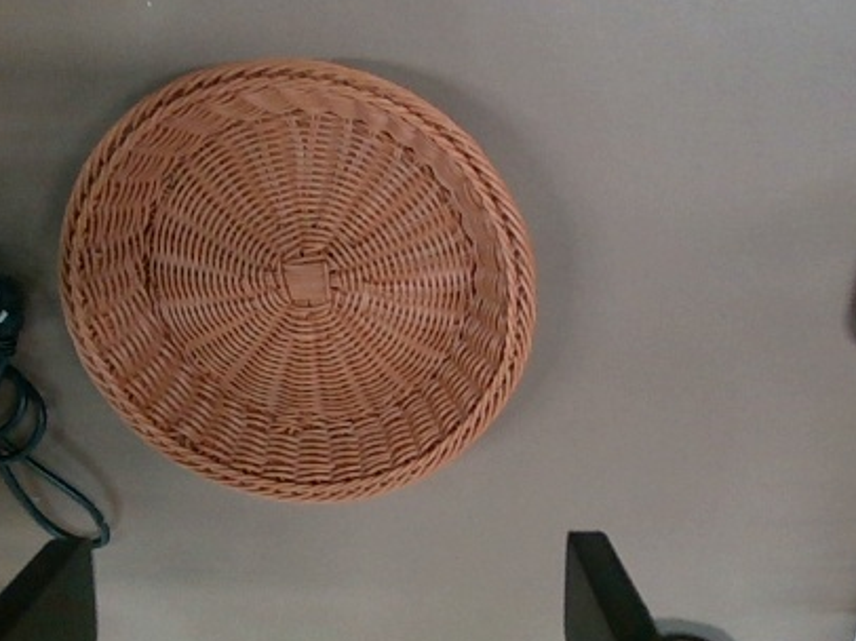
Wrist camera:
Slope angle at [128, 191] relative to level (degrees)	61
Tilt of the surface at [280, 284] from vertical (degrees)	88
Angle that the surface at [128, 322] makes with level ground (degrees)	57
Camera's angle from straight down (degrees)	25
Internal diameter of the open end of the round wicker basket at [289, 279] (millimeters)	273
